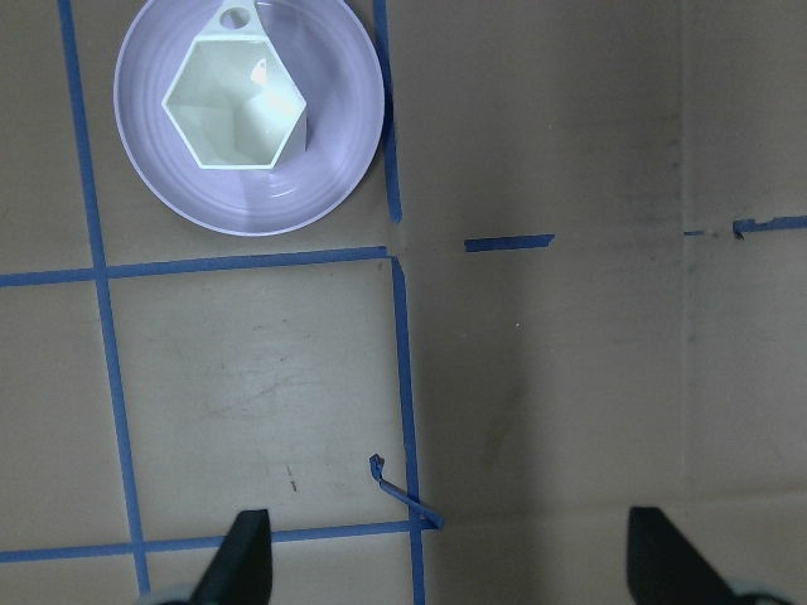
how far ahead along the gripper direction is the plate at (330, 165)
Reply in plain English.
Roughly 31.9 cm.
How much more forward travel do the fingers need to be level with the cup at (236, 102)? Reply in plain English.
That'd be 30.9 cm.
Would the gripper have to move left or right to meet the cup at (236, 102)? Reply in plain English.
It's left for the cup at (236, 102).
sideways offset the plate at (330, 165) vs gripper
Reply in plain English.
7.5 cm left to line up with the plate at (330, 165).
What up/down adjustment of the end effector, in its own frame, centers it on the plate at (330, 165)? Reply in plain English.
The gripper's vertical error to the plate at (330, 165), expressed in its own frame, is 13.2 cm up.
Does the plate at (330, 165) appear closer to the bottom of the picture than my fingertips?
No.
